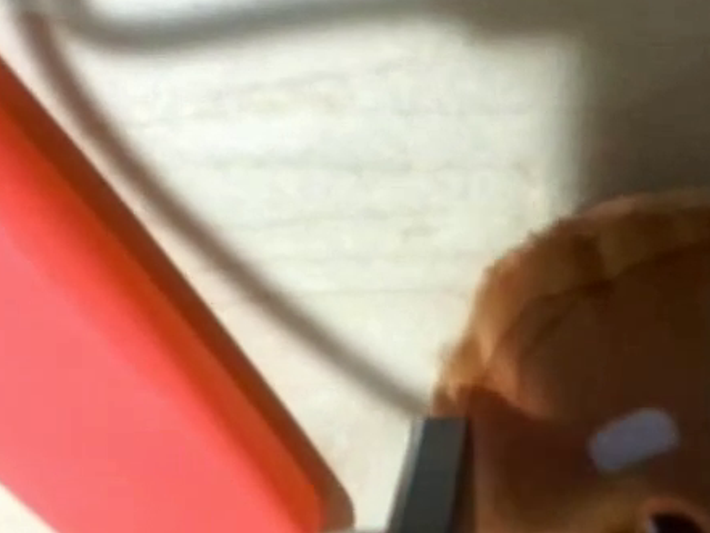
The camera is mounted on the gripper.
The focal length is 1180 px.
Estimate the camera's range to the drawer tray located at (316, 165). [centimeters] 19.6 centimeters
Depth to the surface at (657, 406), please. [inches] 5.7 inches
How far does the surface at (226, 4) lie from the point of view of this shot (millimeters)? 188 millimeters
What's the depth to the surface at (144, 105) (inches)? 7.7 inches
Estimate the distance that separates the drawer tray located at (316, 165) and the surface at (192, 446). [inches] 2.0 inches
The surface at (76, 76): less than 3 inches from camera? No
